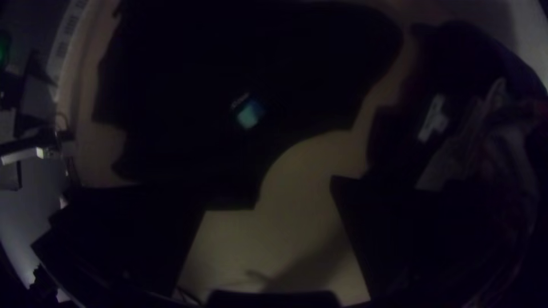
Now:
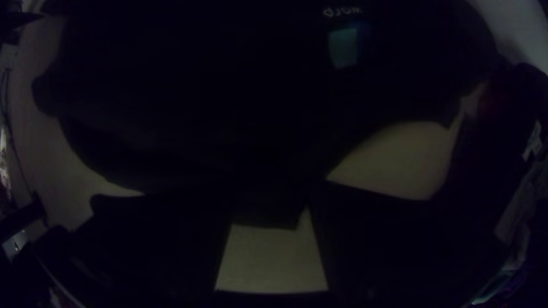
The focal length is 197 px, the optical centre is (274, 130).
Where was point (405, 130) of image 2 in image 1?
[306, 145]
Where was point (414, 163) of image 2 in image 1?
[324, 162]
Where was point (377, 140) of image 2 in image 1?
[286, 155]
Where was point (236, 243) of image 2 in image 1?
[236, 220]
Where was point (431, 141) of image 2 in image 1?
[336, 143]
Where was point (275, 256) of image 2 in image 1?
[257, 225]
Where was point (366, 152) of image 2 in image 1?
[282, 163]
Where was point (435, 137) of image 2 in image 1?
[339, 140]
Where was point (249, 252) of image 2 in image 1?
[243, 224]
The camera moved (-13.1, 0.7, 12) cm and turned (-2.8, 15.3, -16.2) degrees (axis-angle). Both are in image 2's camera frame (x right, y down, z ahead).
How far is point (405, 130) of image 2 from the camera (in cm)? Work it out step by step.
In image 1: (306, 145)
Lens distortion: too large to triangulate
Estimated depth ≈ 12.8 cm
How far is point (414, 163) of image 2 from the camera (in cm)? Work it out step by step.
In image 1: (324, 162)
Lens distortion: too large to triangulate
Estimated depth ≈ 13.2 cm
